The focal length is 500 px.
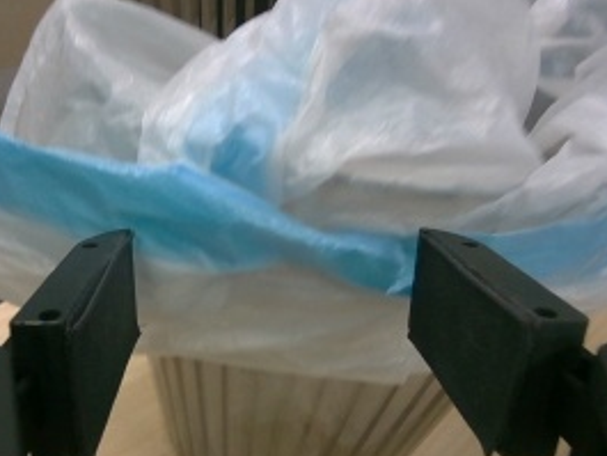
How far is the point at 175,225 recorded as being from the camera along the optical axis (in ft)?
0.345

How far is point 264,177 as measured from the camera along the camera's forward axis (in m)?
0.133

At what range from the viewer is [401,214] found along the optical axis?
0.128 meters

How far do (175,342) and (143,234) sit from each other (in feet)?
0.127

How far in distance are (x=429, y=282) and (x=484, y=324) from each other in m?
0.017

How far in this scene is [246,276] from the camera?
0.130 metres

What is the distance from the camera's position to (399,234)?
125 mm

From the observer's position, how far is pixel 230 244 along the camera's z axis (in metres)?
0.123

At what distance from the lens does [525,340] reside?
7.3 centimetres

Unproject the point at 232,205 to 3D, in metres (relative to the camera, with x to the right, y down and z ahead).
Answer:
(-0.016, -0.005, 0.110)

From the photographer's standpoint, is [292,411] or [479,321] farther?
[292,411]

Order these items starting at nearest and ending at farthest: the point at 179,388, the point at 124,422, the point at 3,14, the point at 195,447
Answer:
the point at 179,388 → the point at 195,447 → the point at 124,422 → the point at 3,14

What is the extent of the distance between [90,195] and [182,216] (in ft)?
0.071

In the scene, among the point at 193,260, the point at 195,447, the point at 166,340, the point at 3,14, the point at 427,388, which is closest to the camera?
the point at 193,260

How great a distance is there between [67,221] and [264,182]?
5.2cm

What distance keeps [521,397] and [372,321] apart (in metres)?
0.056

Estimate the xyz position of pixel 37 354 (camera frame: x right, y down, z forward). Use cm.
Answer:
(-3.6, 1.7, 6.4)

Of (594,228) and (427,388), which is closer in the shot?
(594,228)

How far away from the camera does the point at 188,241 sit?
0.108 metres

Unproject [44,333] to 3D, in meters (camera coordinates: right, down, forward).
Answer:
(-0.035, 0.014, 0.063)

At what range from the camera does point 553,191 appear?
137 millimetres

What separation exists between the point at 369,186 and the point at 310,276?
2.8cm
